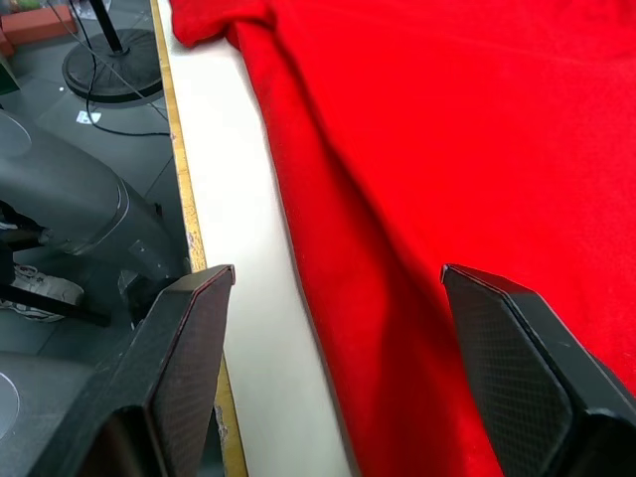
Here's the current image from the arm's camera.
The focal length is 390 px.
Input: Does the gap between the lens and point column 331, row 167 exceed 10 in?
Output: no
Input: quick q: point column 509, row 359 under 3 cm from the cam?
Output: no
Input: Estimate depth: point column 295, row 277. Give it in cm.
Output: around 14.3 cm
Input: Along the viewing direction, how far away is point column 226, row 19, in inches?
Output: around 8.6 in
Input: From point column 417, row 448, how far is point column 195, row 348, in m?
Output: around 0.073 m
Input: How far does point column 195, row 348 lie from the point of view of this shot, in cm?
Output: around 7.2 cm
